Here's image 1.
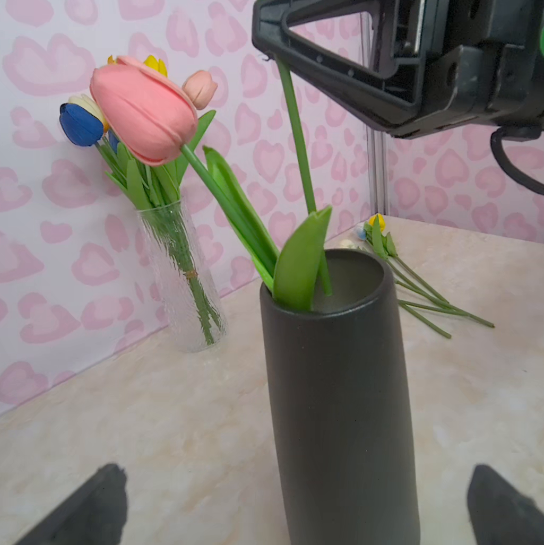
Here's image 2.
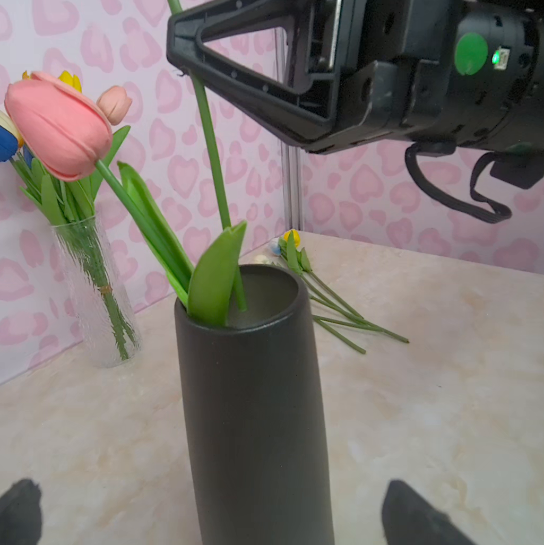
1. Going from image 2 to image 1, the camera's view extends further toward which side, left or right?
Left.
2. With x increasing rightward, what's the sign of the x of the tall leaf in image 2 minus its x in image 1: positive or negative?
Negative.
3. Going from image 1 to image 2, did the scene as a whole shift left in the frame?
Yes.
